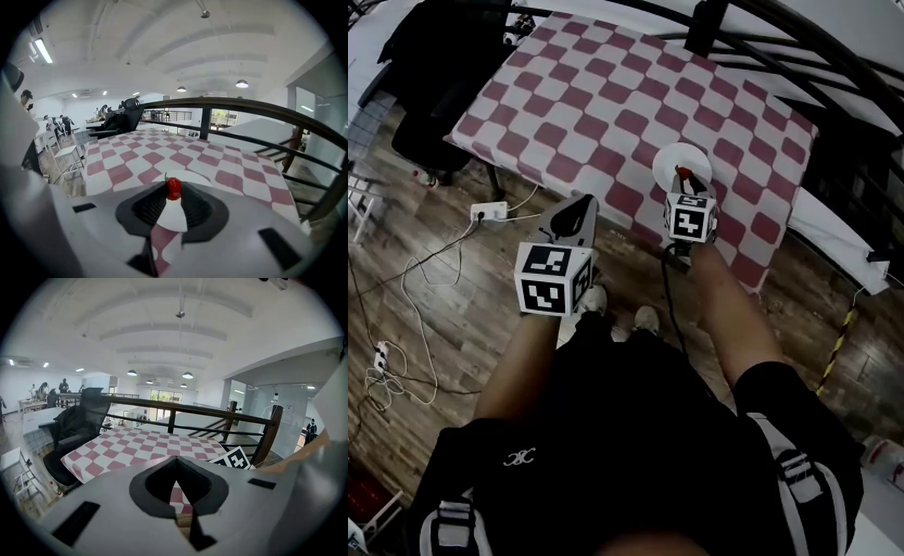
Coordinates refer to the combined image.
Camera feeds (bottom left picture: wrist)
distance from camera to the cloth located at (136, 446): 481 mm
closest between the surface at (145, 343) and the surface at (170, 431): the surface at (170, 431)
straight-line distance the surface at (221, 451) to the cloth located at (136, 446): 609 mm
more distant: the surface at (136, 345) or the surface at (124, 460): the surface at (136, 345)
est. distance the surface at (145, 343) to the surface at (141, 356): 1020 mm
